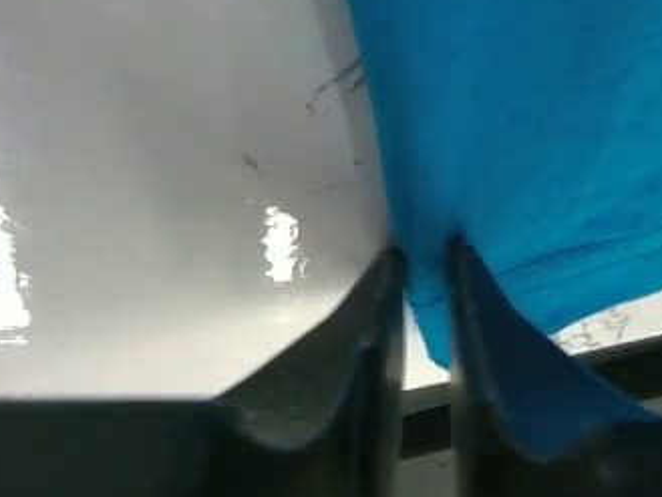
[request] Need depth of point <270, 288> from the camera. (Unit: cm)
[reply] 14.7
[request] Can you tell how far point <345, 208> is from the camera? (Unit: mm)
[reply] 135
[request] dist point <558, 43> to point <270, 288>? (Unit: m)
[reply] 0.067
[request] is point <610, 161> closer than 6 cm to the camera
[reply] No.
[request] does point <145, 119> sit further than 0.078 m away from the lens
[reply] Yes.
